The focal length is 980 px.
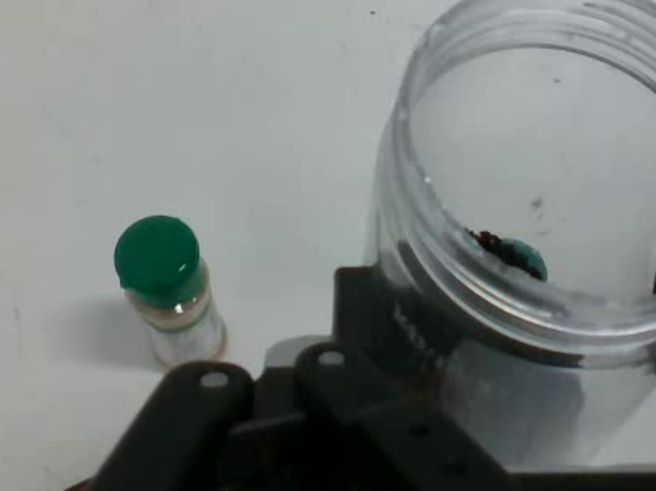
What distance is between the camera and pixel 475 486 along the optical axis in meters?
0.106

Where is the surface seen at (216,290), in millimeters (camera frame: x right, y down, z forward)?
(-60, 24, 527)

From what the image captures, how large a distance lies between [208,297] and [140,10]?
0.835 ft

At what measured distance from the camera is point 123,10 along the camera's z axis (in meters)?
0.631

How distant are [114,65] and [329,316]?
0.721 feet

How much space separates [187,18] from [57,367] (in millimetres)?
242

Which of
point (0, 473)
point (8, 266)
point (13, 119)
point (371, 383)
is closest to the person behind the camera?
point (371, 383)

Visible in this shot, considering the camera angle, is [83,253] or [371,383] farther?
[83,253]

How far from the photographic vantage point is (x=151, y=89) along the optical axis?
1.960 feet

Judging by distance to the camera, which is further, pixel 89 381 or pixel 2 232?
pixel 2 232

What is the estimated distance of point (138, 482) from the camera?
0.383 feet

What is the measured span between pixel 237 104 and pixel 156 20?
0.290 feet

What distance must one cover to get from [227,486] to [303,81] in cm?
47.8

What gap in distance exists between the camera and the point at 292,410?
14.3 cm

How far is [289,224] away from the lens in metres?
0.546

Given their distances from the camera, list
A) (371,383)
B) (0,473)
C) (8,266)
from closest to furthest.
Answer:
1. (371,383)
2. (0,473)
3. (8,266)

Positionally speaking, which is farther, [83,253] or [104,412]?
[83,253]

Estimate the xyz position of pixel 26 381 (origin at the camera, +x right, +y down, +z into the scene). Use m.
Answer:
(-0.152, 0.069, 0.507)

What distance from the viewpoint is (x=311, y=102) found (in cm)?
58.7

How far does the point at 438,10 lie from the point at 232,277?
22.8 cm

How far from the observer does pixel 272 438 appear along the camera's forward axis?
0.138 meters

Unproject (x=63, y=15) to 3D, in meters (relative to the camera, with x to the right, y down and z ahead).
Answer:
(-0.169, -0.148, 0.630)

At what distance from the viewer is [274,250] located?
0.538 meters
